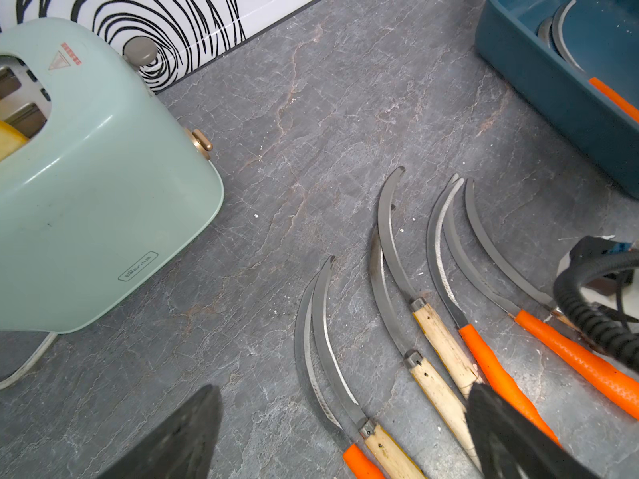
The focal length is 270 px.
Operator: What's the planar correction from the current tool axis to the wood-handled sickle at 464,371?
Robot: Right 5 inches, then down 5 inches.
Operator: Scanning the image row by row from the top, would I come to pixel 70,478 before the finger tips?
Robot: No.
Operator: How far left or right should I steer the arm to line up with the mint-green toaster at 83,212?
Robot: Left 7 inches.
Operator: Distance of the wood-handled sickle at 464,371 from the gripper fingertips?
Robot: 8 inches.
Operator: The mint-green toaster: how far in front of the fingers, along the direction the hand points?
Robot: 5 inches.
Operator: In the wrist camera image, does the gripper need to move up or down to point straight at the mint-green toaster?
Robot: Up.
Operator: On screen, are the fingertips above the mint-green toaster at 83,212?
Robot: No.
